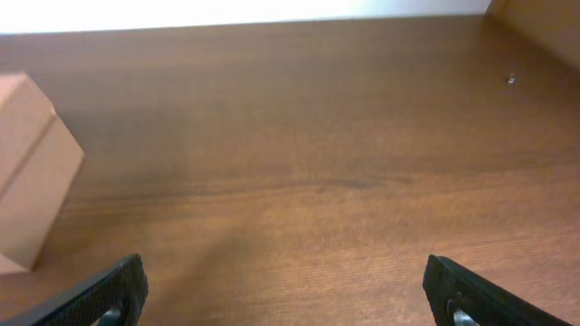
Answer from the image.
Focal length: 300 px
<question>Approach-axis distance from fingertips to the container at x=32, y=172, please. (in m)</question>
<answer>Approximately 0.147m</answer>
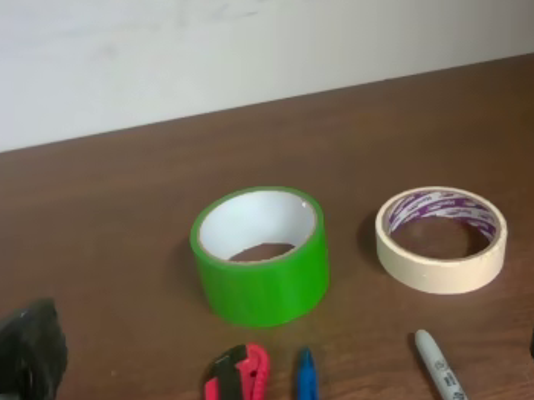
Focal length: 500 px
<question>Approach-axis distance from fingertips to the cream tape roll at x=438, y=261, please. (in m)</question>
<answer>Approximately 0.187m</answer>
